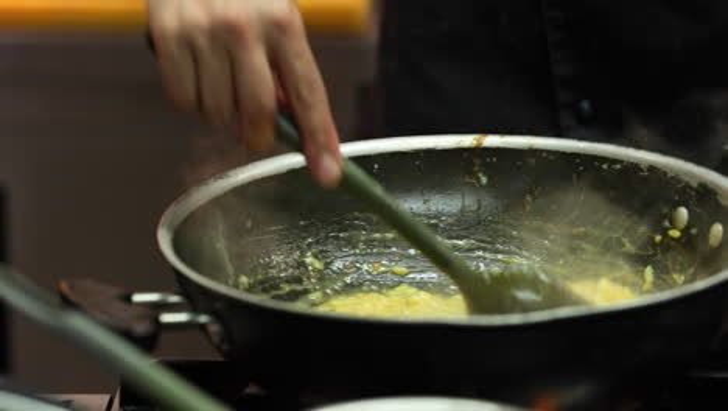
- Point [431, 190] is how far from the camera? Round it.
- 99 centimetres
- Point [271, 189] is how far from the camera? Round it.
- 93 centimetres
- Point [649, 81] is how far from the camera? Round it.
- 108 centimetres
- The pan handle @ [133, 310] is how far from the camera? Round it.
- 73 centimetres
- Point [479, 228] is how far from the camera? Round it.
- 99 centimetres
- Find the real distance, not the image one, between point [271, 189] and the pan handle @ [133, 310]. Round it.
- 22 centimetres
